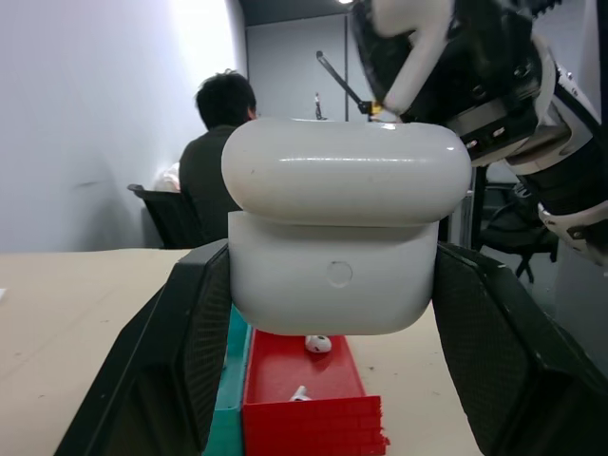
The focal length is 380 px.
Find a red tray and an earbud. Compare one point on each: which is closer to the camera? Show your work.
Red tray: pixel (338, 423), depth ~ 19.7 cm
Earbud: pixel (317, 344), depth ~ 32.0 cm
Comparison: 19.7 < 32.0
Answer: red tray
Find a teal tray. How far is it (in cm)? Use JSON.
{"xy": [224, 442], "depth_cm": 19.8}
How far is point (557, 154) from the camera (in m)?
0.23
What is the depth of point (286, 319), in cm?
8.9
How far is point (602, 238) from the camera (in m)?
0.26
